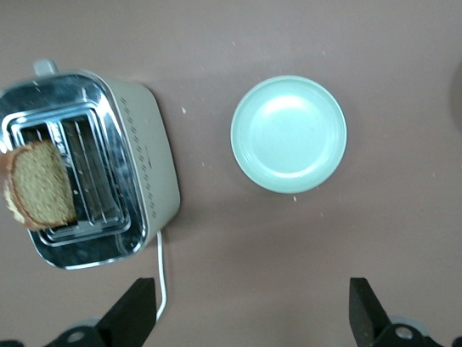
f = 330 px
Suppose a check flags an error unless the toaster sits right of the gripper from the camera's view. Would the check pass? No
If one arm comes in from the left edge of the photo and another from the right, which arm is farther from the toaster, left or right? Right
